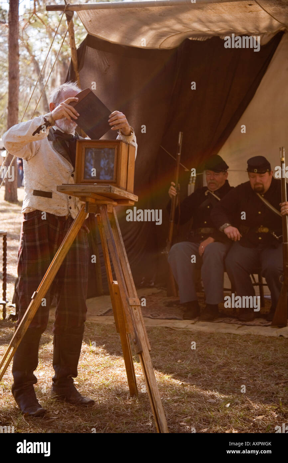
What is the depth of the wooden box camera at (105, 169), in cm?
244.9
